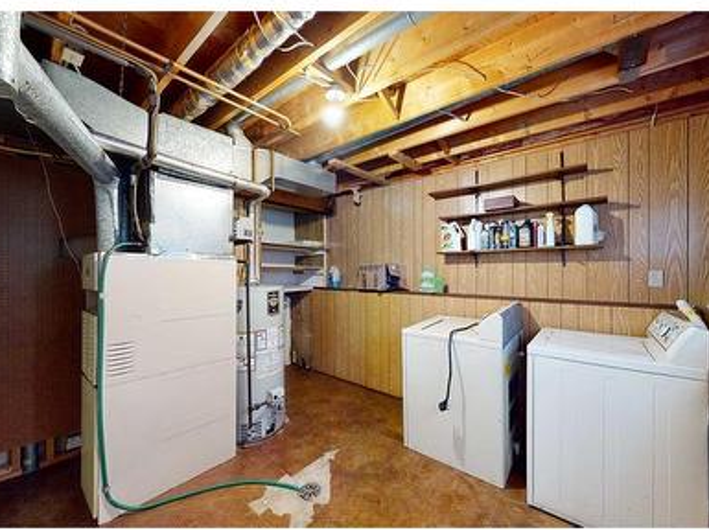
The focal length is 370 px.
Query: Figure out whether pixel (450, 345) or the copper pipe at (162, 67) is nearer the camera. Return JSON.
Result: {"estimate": "copper pipe at (162, 67)"}
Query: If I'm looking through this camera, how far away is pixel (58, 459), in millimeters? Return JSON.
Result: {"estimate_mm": 2138}
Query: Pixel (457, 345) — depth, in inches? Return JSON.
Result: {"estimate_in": 80.8}
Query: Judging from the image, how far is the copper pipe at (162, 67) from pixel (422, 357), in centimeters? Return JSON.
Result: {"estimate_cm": 200.5}
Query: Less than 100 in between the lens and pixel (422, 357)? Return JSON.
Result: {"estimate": true}
